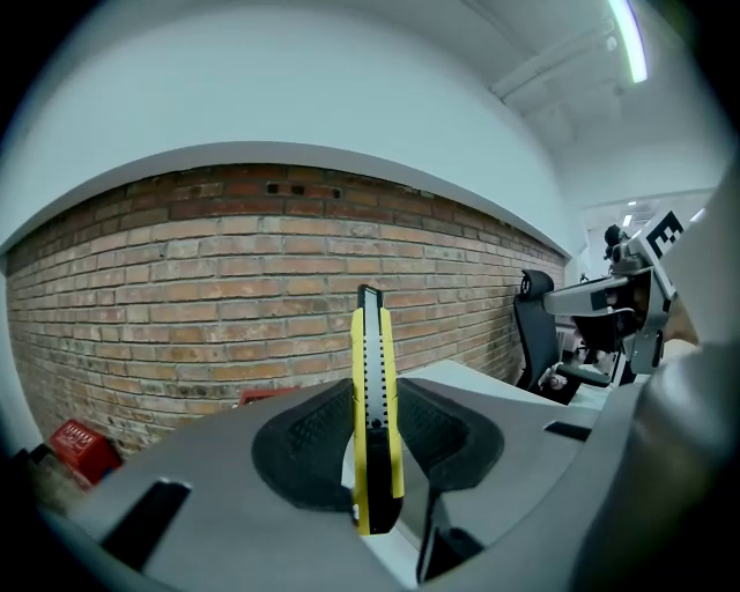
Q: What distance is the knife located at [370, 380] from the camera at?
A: ~3.9 in
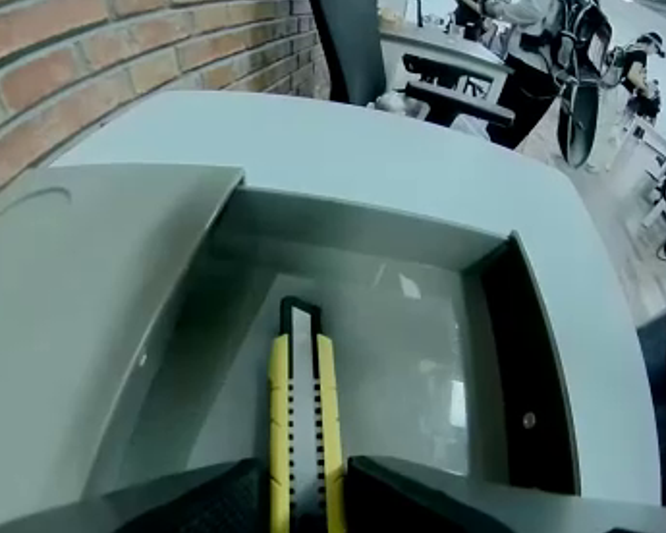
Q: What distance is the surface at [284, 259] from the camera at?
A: ~6.6 in
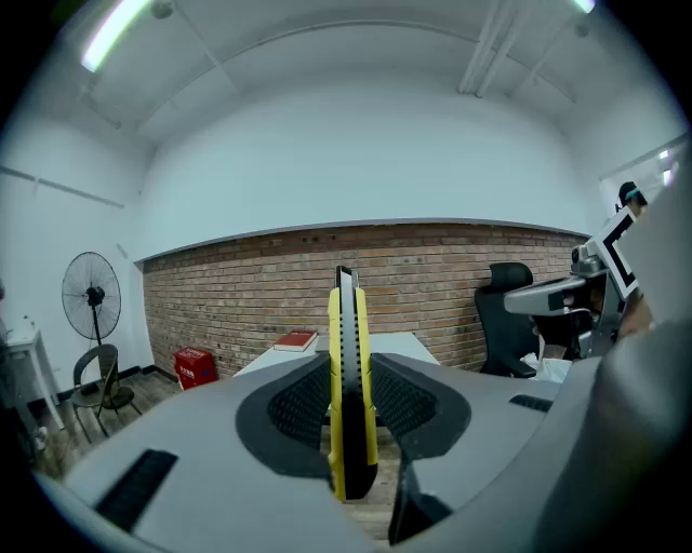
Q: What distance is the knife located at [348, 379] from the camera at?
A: ~4.0 in
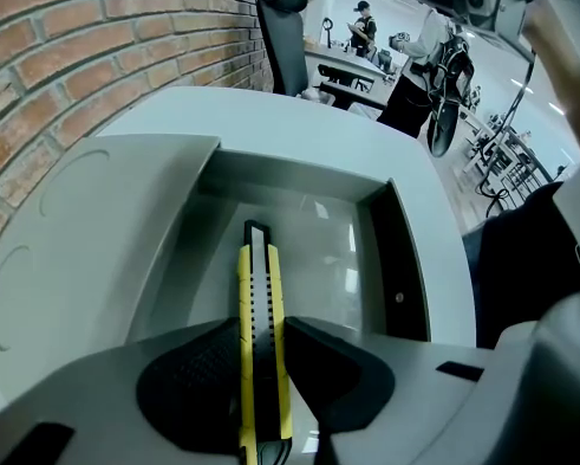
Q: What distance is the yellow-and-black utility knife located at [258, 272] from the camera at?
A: ~4.4 in
